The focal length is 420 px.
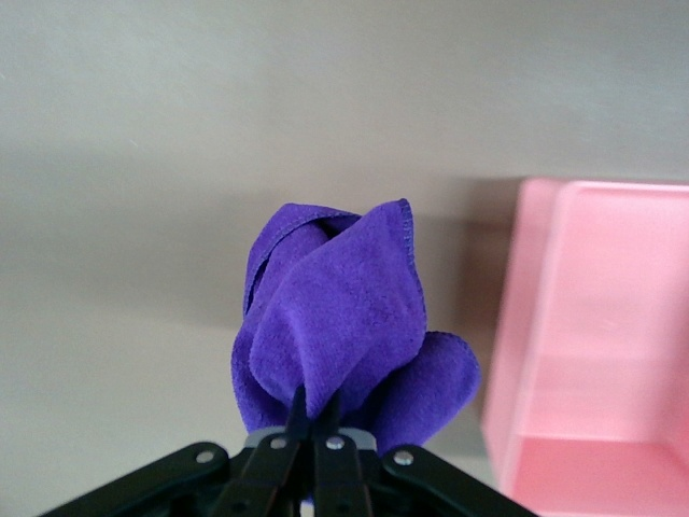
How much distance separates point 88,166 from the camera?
40.5 cm

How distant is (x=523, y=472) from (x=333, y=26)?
0.477 m

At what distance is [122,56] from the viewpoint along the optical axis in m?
0.373

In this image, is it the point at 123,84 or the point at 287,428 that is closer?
the point at 287,428

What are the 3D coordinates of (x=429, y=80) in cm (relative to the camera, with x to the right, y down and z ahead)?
(7.3, -16.1, 37.1)

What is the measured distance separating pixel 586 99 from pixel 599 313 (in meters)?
0.216

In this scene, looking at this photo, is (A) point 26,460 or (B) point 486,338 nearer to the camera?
(B) point 486,338

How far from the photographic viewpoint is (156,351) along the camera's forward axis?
1.541 feet

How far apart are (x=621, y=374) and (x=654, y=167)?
224 millimetres

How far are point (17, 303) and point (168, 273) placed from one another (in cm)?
17.9

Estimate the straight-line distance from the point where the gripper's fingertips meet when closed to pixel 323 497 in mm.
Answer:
75

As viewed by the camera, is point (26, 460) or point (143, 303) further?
point (26, 460)

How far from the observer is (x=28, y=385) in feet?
1.606

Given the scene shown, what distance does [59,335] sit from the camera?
1.531 ft

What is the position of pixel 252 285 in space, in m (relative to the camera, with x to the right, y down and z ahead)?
(-0.051, 0.014, 0.223)

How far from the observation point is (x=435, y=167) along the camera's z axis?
39.5 cm

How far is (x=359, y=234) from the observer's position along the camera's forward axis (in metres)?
0.196

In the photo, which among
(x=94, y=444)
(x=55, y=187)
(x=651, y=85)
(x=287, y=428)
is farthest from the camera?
(x=94, y=444)

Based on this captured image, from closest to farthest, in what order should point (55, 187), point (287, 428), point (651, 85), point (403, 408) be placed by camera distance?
point (287, 428)
point (403, 408)
point (651, 85)
point (55, 187)

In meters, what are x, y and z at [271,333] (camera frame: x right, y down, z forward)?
(-0.033, 0.032, 0.183)

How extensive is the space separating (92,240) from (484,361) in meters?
0.439

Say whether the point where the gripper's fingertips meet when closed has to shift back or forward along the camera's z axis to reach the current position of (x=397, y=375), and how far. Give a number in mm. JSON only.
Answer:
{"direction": "forward", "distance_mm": 26}

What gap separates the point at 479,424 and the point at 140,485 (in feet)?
1.517

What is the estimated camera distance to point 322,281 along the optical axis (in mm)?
182

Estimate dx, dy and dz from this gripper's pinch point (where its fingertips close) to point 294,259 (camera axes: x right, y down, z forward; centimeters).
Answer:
(-1.5, -6.0, 4.0)

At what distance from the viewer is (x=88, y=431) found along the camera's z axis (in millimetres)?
509

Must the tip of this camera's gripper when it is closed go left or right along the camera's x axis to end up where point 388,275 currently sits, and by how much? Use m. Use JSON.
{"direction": "right", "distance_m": 0.030}
